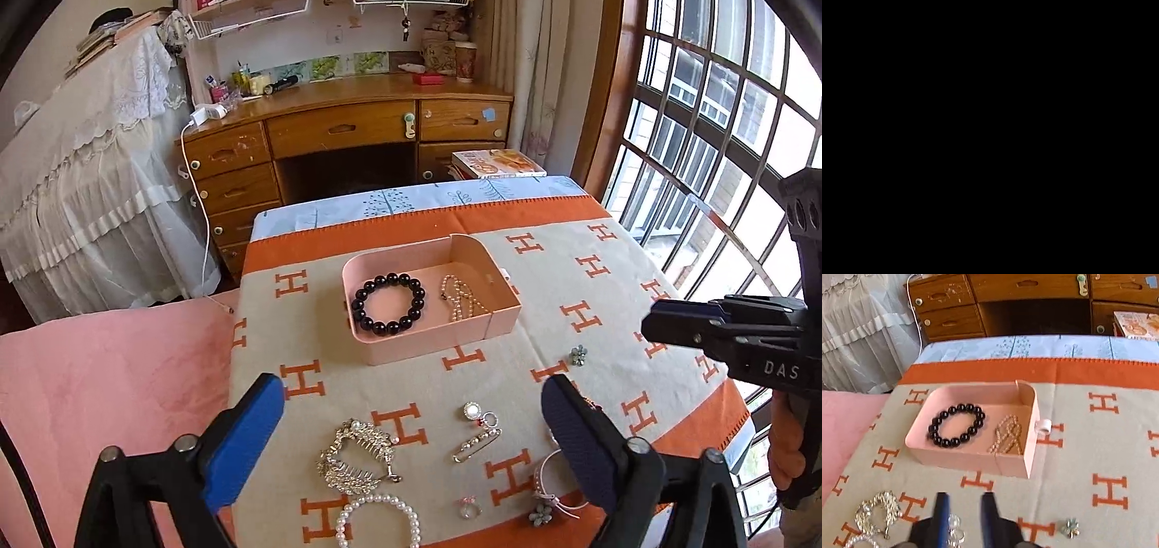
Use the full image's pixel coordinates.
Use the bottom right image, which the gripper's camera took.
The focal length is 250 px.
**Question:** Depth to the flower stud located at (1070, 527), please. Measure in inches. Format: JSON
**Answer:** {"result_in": 9.7}

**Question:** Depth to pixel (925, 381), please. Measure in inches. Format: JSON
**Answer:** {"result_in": 20.5}

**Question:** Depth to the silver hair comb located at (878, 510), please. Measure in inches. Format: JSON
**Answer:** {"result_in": 12.8}

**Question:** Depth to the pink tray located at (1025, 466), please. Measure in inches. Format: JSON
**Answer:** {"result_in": 11.4}

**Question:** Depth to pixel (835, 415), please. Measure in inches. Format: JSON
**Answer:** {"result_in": 30.5}

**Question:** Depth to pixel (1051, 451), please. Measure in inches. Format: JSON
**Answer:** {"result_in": 13.0}

